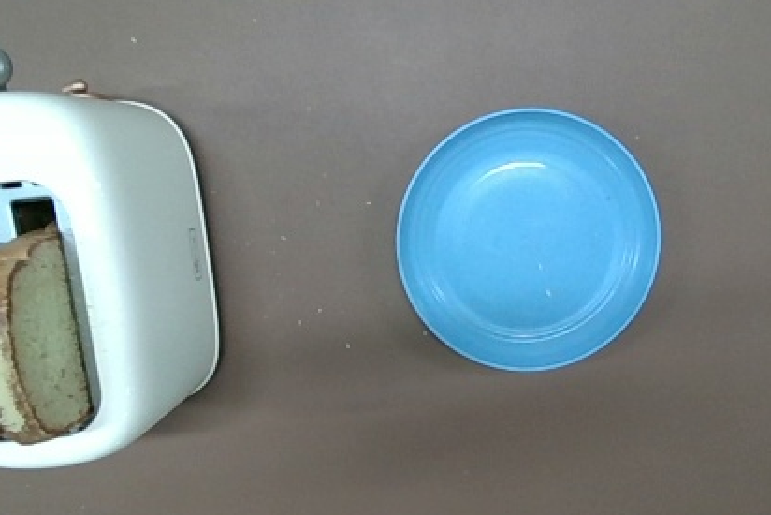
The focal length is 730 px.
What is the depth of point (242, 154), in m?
0.560
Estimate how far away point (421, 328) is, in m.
0.581
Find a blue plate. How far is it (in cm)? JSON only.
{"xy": [528, 221], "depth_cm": 56.0}
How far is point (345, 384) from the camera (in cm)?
58.9
